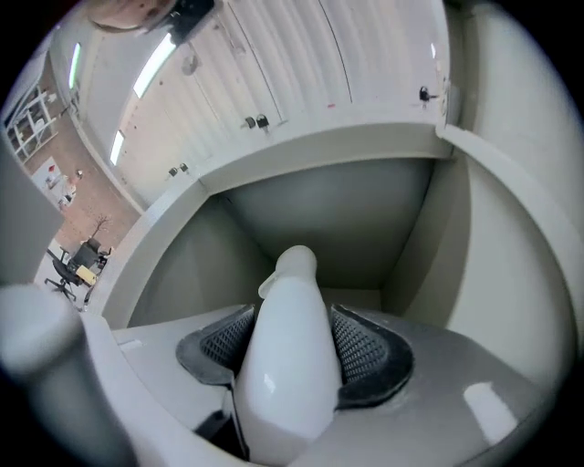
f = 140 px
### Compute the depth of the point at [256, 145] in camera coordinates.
0.135 metres

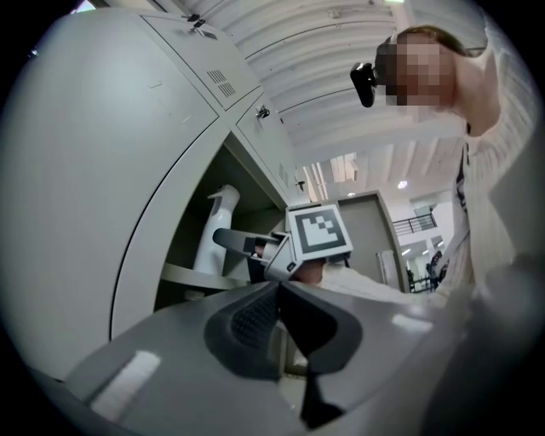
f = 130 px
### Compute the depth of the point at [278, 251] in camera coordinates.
0.141 metres

